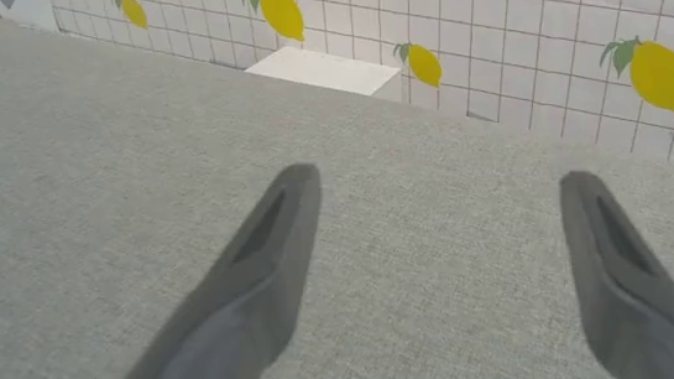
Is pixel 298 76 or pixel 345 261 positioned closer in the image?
pixel 345 261

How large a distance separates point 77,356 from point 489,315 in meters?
0.14

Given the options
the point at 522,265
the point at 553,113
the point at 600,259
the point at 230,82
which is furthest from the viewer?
the point at 553,113

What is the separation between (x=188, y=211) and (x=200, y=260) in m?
0.04

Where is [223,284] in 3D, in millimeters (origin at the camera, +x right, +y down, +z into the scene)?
(-15, 13, 88)

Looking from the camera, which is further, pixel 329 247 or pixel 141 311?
pixel 329 247

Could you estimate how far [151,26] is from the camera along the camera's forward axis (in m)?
1.17

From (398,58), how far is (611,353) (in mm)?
874

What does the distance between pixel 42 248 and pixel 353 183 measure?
132 millimetres

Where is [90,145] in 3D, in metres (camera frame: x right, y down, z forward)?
(-0.127, -0.024, 0.338)

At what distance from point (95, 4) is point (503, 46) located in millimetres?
820

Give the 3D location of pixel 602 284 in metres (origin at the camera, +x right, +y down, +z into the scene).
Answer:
(0.036, 0.013, 0.081)

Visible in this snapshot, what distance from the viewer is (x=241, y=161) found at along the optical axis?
1.042 ft

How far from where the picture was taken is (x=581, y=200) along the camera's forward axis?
94 millimetres

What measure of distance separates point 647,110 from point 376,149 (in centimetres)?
59.2

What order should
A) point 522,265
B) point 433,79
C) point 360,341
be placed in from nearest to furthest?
1. point 360,341
2. point 522,265
3. point 433,79

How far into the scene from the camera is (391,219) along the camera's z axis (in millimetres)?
269

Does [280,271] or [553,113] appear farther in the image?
[553,113]

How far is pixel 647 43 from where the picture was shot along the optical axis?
2.353ft

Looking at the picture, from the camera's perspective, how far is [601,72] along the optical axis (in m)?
0.77

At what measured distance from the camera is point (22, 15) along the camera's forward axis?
1.36 metres

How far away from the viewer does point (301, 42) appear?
39.68 inches

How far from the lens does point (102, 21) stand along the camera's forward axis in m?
1.23
